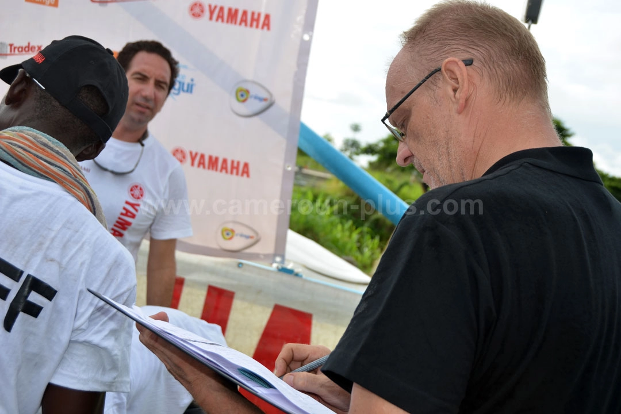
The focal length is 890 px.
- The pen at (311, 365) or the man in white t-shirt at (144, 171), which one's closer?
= pen
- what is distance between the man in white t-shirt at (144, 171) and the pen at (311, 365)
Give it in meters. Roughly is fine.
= 1.0
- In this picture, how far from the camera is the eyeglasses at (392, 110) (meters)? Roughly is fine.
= 1.2
